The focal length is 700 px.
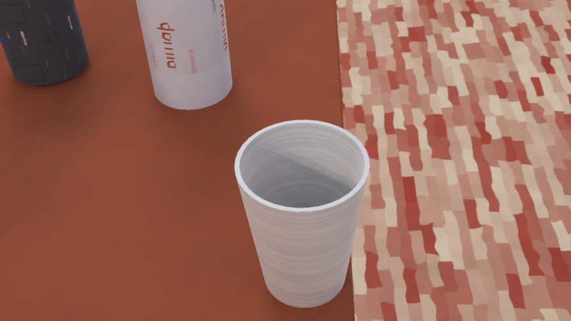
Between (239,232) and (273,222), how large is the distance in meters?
0.126

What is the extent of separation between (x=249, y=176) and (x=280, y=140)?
0.032 m

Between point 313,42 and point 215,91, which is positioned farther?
point 313,42

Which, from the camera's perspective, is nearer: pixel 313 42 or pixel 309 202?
pixel 309 202

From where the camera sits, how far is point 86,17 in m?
0.785

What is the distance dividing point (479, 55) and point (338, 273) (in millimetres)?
1552

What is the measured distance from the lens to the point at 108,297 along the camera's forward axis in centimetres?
49.9

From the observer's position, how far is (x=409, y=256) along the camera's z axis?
4.575 feet

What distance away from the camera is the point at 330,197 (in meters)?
0.491

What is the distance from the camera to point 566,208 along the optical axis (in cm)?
147.5

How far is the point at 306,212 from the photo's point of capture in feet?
1.324

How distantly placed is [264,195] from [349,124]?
1.239m

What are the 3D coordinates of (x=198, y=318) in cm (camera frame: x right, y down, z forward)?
(-6.0, 10.9, 48.3)

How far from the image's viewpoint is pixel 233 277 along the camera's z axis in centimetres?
50.8

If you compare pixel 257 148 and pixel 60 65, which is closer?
pixel 257 148

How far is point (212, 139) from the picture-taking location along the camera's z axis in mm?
623

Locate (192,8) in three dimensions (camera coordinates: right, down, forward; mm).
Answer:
(-78, -127, 587)

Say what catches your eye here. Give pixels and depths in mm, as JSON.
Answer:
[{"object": "cup", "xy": [303, 179], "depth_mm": 489}]
